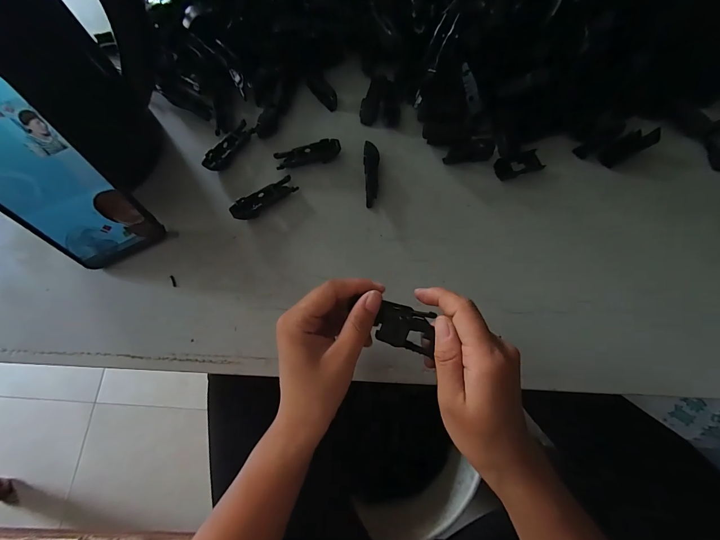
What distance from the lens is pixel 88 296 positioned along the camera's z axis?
1.045 feet

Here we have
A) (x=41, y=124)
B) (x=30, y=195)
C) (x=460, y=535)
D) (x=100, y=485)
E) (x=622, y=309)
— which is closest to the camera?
(x=41, y=124)

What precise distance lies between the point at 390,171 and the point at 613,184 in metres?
0.258

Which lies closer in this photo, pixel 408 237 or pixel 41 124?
pixel 41 124

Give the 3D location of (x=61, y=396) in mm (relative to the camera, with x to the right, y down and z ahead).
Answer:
(-796, 337, 853)

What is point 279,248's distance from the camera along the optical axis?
0.333 m

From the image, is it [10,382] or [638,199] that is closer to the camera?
[638,199]

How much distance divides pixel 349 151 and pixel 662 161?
370 millimetres

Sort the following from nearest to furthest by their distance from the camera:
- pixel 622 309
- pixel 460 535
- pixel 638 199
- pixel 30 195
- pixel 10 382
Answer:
pixel 30 195 → pixel 622 309 → pixel 638 199 → pixel 460 535 → pixel 10 382

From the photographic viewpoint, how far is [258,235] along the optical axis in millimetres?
337

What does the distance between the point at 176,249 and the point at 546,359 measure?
0.386 m

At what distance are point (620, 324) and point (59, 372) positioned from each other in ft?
4.035

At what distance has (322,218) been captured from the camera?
0.346 meters

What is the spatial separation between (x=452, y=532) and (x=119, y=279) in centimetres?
50.8

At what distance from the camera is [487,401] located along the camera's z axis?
0.198 m

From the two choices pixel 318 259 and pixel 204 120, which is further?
pixel 204 120

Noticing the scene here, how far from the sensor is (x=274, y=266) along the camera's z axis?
0.328 m

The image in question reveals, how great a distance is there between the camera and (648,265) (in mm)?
345

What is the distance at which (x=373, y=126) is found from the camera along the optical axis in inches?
14.92

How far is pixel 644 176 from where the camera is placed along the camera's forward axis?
371 mm

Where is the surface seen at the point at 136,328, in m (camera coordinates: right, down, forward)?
(-0.216, 0.056, 0.310)

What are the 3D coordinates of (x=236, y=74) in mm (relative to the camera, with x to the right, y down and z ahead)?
(-137, -216, 353)

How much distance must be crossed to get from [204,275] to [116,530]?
2.349 feet
